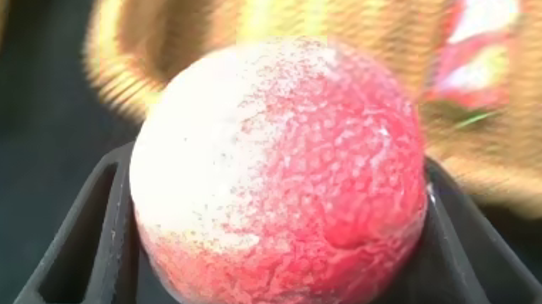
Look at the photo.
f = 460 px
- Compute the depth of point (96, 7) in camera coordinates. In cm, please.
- 24.5 centimeters.
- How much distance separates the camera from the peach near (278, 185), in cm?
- 8.4 centimeters.
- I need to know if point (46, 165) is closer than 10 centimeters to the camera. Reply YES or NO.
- NO.
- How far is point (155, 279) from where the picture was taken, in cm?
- 23.1 centimeters.
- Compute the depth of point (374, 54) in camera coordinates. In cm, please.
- 24.5 centimeters.
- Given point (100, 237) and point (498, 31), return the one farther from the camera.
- Point (498, 31).
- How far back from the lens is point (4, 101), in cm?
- 23.6 centimeters.
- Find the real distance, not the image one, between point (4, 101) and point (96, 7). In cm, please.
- 7.0 centimeters.
